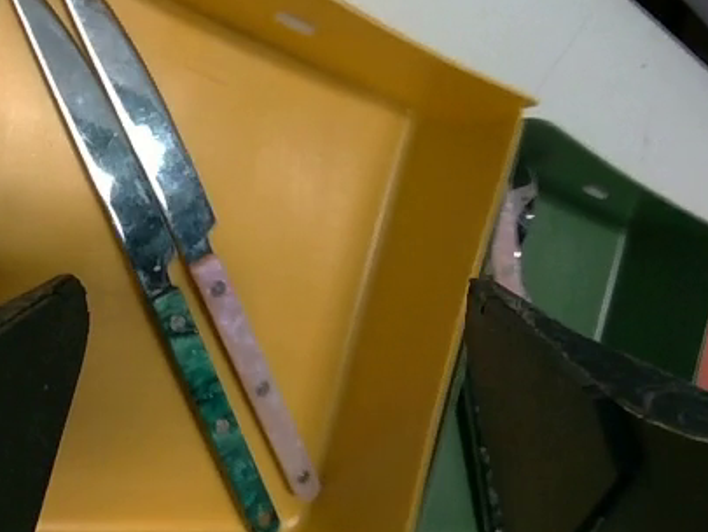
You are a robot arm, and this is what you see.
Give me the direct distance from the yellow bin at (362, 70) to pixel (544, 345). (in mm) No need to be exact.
178
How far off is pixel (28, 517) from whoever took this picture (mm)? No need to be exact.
118
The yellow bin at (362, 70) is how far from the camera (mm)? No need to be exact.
259
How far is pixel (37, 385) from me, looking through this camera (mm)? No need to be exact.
120
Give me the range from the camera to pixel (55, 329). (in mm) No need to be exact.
128
